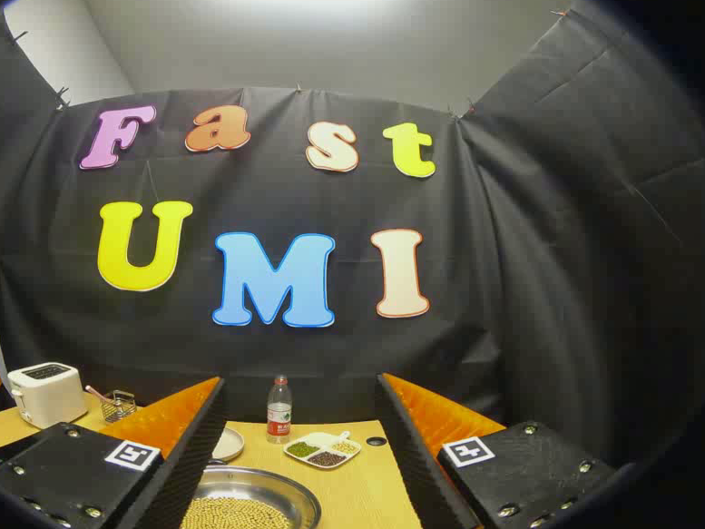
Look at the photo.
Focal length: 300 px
For this photo, is pixel (278, 45) or pixel (531, 267) closer to the camera? Reply in plain English. -> Of pixel (278, 45) and pixel (531, 267), the one in front from the camera's view is pixel (531, 267).
Estimate the camera's range to the bottle located at (278, 409). Round it. Reply in plain English. -> In this image, the depth of the bottle located at (278, 409) is roughly 61 cm.
Give me the depth of pixel (51, 197). Round it. Reply in plain English. -> The estimated depth of pixel (51, 197) from the camera is 56 cm.
Which is closest to the camera between pixel (197, 292) and pixel (281, 428)? Reply in plain English. -> Looking at pixel (197, 292) and pixel (281, 428), what sits nearer the lens is pixel (281, 428).
